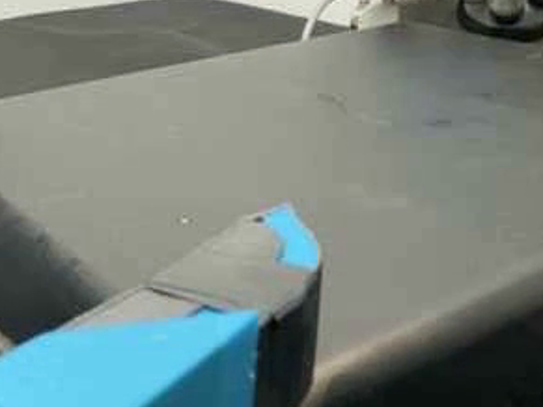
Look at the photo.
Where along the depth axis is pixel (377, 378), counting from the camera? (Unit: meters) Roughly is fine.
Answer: 0.19 m
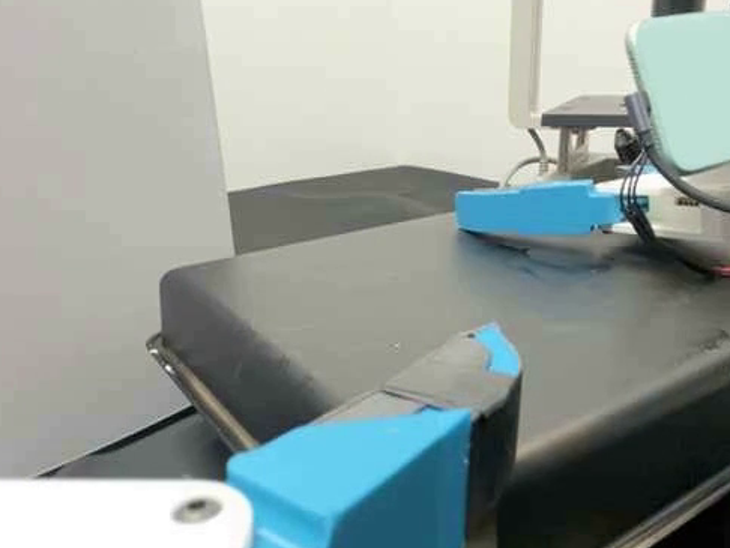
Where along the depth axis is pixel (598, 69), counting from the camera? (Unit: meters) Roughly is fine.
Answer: 1.07 m
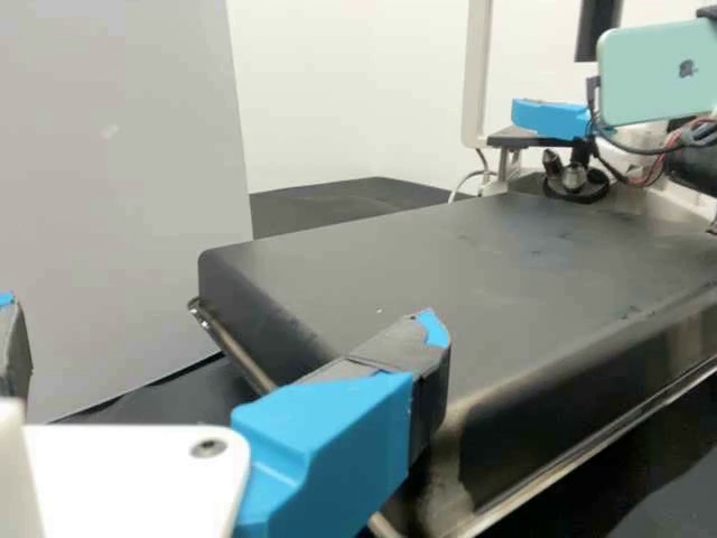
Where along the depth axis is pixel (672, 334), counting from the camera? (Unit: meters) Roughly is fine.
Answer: 0.26 m
